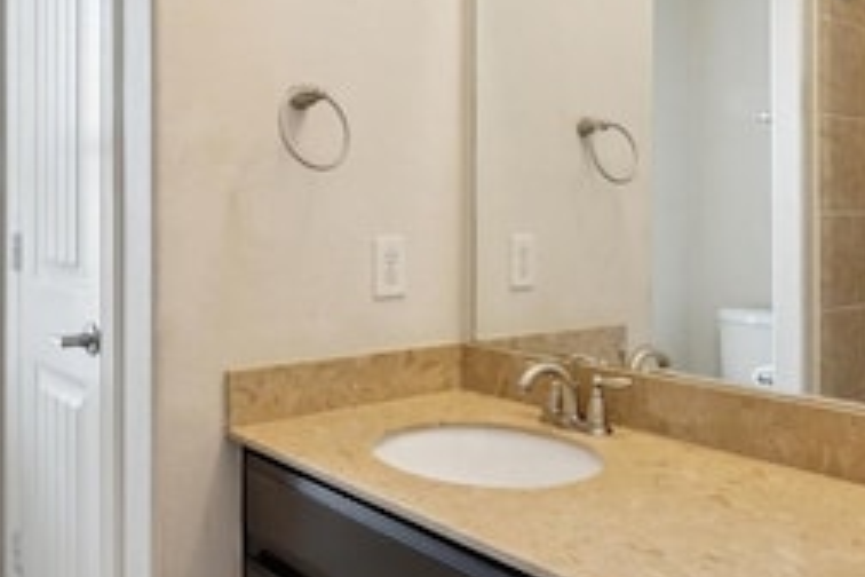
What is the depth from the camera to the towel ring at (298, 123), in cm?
168.0
